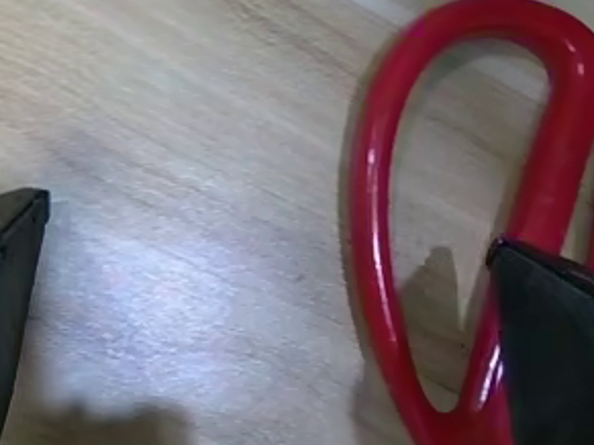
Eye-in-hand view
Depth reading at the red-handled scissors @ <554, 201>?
0.141 m.

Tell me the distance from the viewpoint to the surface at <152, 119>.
0.131 m.

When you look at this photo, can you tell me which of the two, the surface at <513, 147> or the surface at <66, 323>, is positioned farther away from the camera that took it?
The surface at <513, 147>.

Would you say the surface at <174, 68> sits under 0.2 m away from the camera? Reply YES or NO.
YES.

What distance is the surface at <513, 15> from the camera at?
0.142 m.

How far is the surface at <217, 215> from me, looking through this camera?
0.133 m.

